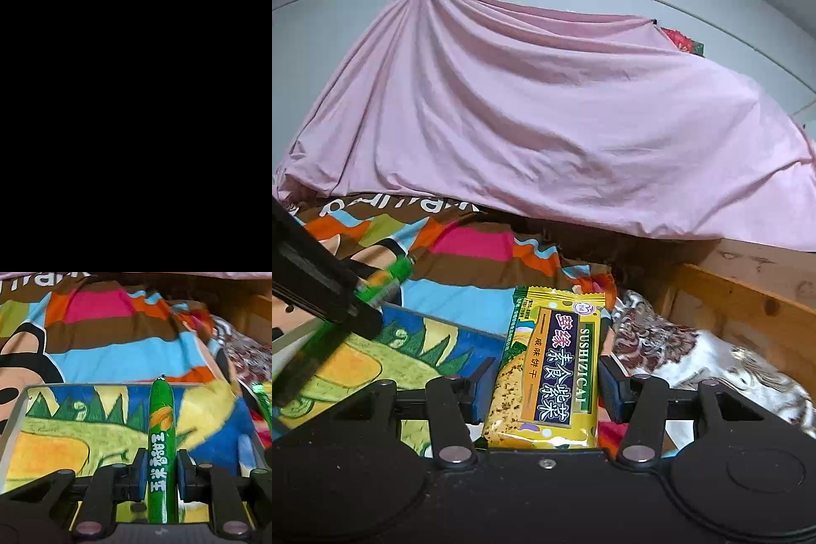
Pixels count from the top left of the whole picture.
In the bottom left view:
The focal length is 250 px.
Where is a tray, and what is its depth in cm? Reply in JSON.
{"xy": [9, 429], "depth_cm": 31.0}
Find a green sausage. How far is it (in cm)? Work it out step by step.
Position in the image: (161, 430)
Edge pixels: (148, 450), (176, 449)
Size in pixels = sqrt((176 - 148)**2 + (450 - 449)**2) = 28 px
Actual size ~ 1.5 cm
Distance from the camera = focal length * actual size / size in pixels = 250 * 1.5 / 28 = 13.4 cm
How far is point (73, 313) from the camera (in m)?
0.464
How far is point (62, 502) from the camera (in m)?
0.076
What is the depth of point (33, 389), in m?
0.377
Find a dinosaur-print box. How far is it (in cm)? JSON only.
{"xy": [53, 444], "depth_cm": 33.1}
